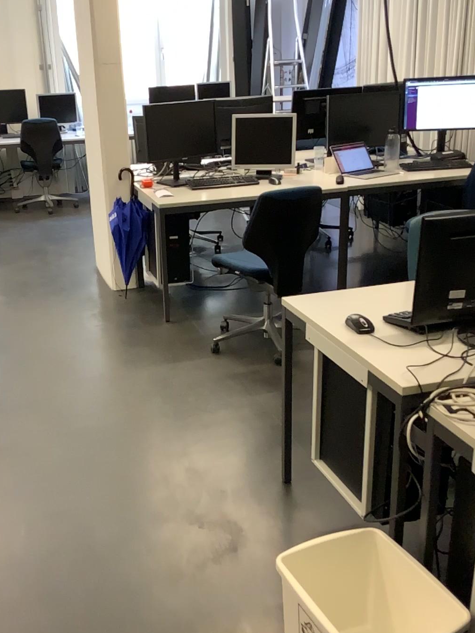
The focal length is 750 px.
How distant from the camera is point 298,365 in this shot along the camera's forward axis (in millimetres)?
2586

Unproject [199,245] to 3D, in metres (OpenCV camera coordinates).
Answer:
(-0.22, -0.41, 4.35)

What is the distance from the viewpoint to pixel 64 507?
2.70 metres

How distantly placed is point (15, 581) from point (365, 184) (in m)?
3.05

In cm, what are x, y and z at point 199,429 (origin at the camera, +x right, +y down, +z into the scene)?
(-17, 49, 326)

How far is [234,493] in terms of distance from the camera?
280cm

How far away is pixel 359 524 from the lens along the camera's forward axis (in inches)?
95.2

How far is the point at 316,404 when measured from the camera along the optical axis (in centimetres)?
255

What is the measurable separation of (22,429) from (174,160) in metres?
2.33

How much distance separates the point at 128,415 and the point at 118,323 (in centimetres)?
124

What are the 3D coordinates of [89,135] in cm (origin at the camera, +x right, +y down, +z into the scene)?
(-97, -119, 491)

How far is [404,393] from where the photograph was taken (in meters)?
1.96

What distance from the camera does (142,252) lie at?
15.7 feet

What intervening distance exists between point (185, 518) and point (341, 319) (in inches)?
35.5

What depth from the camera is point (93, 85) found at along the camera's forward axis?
4820 millimetres

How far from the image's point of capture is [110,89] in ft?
16.0
